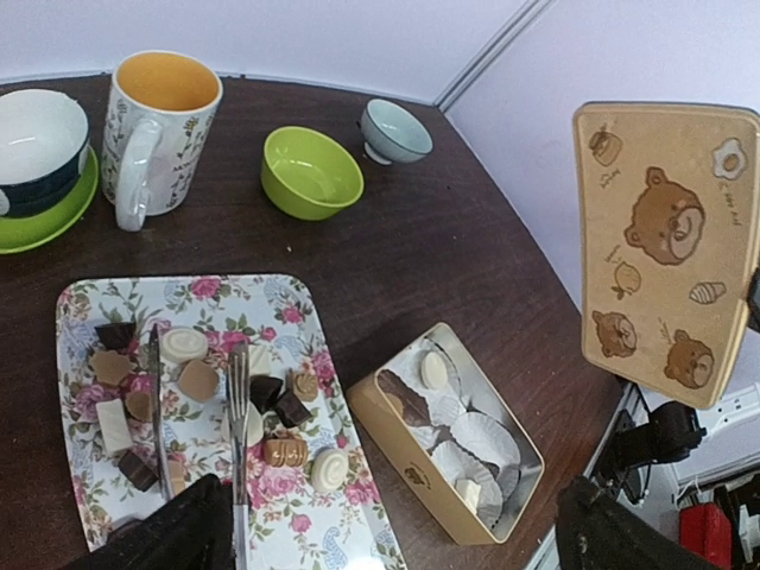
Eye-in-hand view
If the robot was trying to centre the green saucer at (51, 225), did its aim overshoot to the left?
No
Looking at this photo's reflection in a mirror, which side of the picture is the green saucer at (51, 225) on, left or right?
Right
If you pull the mug at (164, 97) toward the centre of the photo, on which side of it are you, right or left?
Right
Suppose the mug at (164, 97) was the goal and the gripper had been traveling to the right as the camera sees it. Has it overshot or stopped short?
Overshot
